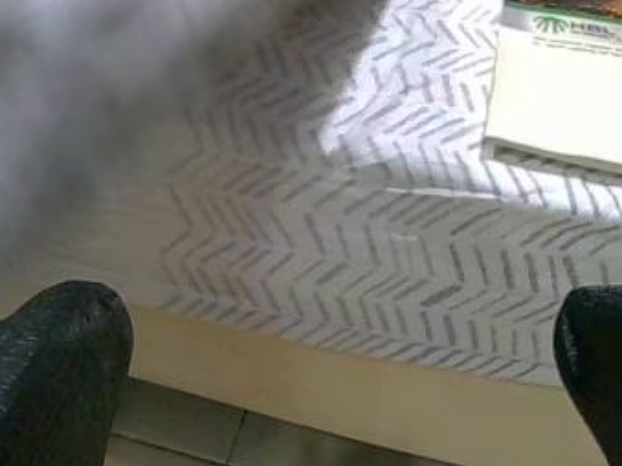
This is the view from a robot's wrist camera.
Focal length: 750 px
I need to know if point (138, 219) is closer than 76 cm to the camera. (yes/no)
yes
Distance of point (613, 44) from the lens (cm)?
56.8 cm
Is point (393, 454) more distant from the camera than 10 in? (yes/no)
yes
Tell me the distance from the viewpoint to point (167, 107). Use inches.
20.1 in
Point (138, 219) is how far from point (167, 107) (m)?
0.097 m
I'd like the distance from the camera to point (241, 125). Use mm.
507 mm
